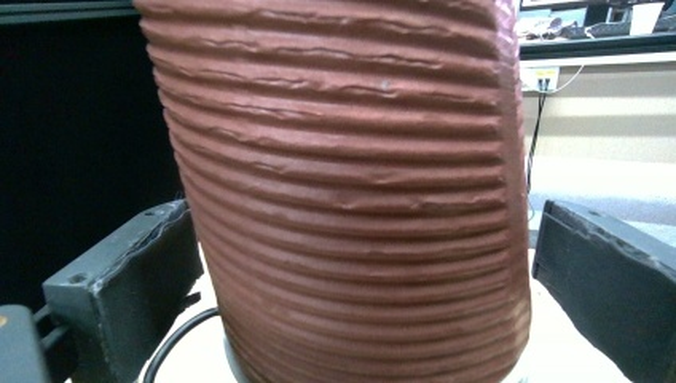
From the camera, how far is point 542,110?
128.8 cm

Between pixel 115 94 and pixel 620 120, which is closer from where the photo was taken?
pixel 115 94

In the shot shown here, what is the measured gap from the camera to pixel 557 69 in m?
1.204

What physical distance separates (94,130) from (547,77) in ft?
4.786

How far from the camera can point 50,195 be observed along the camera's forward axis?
85.1 cm

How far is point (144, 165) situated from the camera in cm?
109.2

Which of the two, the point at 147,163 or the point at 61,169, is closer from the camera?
the point at 61,169

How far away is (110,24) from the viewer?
0.958 m

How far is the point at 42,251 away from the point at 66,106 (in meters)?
0.366

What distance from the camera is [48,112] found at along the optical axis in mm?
839

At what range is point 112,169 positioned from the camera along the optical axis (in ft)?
3.259

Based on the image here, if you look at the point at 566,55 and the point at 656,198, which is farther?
the point at 656,198

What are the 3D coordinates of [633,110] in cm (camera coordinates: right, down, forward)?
(102.5, -27.7, 118.7)

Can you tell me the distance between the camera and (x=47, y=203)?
0.846m

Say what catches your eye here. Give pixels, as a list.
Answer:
- ribbed brown paper cup (351, 198)

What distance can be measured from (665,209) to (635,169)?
0.192 m

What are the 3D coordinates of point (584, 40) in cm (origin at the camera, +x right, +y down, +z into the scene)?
(62.2, -37.7, 86.3)

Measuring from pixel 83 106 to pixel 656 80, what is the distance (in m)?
1.733
